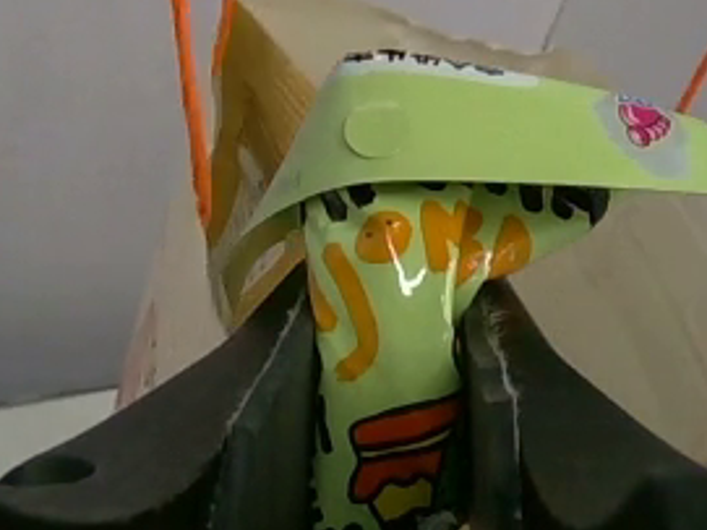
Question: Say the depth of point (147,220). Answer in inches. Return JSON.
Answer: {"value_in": 21.0}

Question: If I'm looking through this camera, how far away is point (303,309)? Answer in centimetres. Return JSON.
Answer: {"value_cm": 12.3}

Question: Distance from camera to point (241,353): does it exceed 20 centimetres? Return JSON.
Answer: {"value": false}

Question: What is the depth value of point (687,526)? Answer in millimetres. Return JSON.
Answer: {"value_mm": 32}

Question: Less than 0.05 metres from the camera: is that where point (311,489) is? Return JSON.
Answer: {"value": false}

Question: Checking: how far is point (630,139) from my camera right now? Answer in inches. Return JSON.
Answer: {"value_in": 4.6}

